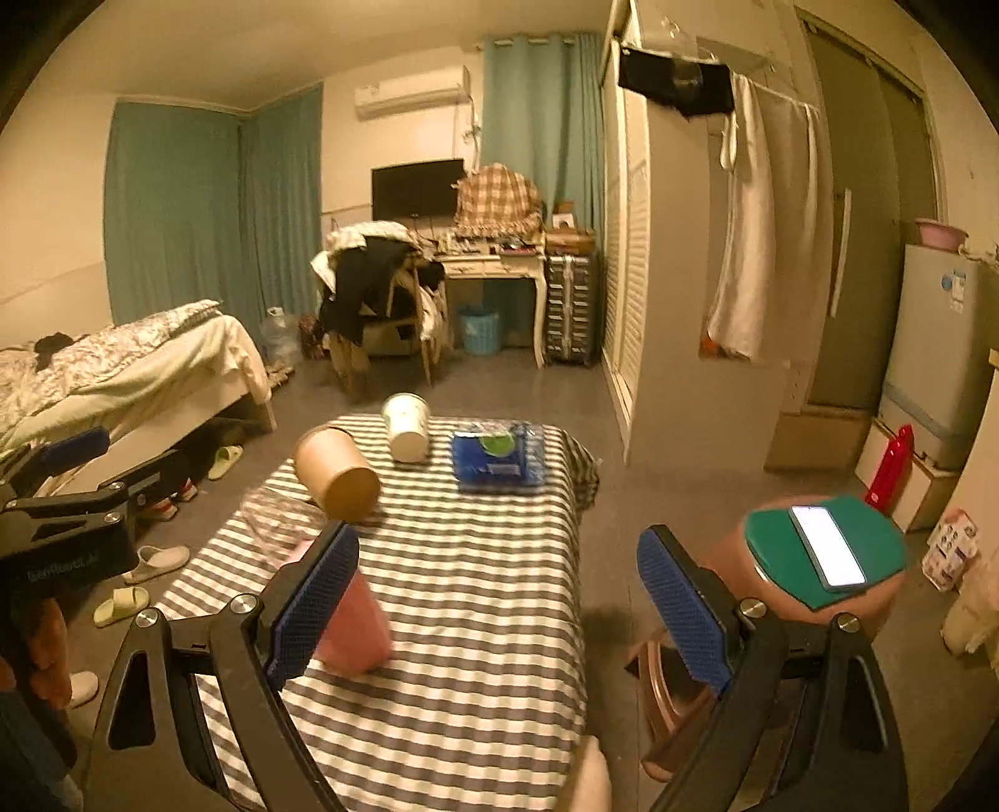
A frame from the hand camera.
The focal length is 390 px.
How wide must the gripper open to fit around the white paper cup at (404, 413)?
Roughly 5.7 cm.
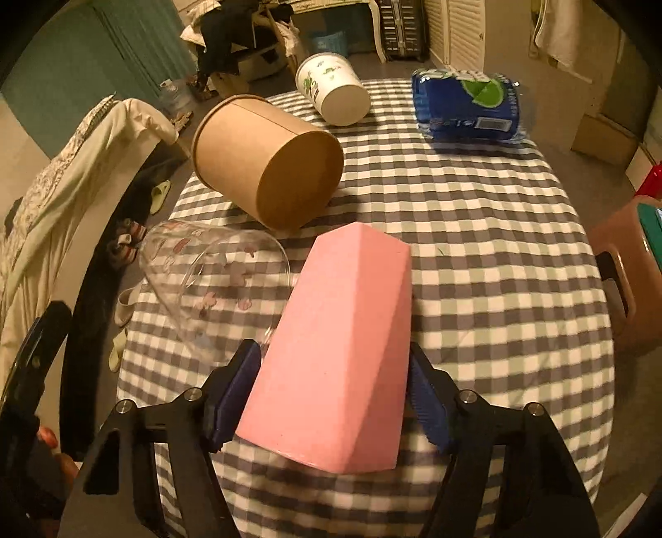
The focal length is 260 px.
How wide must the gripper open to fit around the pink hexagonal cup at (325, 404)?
Roughly 5.4 cm.
